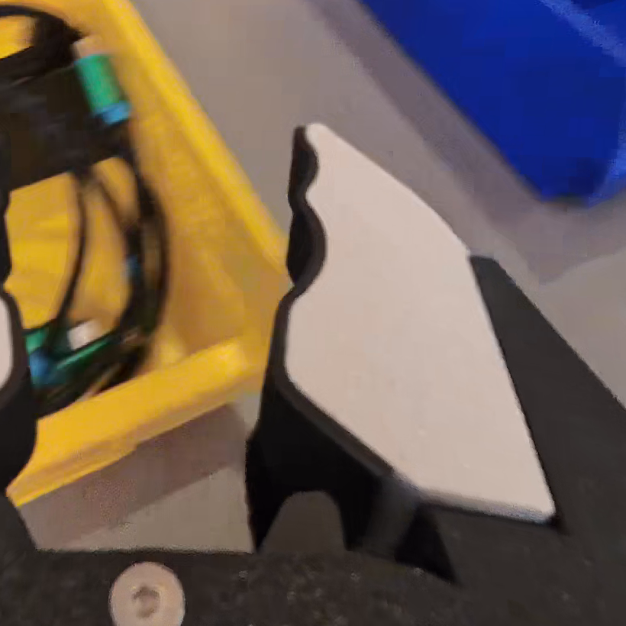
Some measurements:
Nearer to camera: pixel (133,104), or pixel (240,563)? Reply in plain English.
Of pixel (133,104) and pixel (240,563), nearest the camera position is pixel (240,563).

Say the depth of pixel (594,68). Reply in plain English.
The camera sees pixel (594,68) at a depth of 27cm.

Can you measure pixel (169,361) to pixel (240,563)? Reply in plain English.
The actual distance between pixel (169,361) and pixel (240,563) is close to 23cm.

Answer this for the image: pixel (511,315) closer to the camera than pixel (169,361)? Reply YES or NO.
YES

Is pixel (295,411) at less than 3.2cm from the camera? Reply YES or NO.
NO

